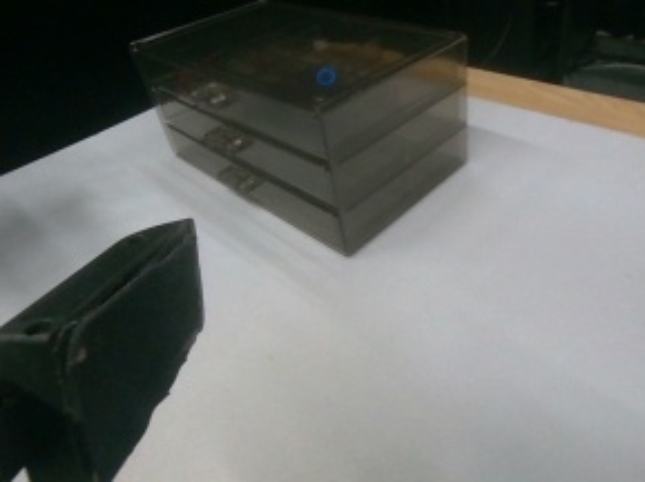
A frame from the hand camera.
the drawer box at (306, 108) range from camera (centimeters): 26
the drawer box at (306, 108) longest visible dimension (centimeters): 26
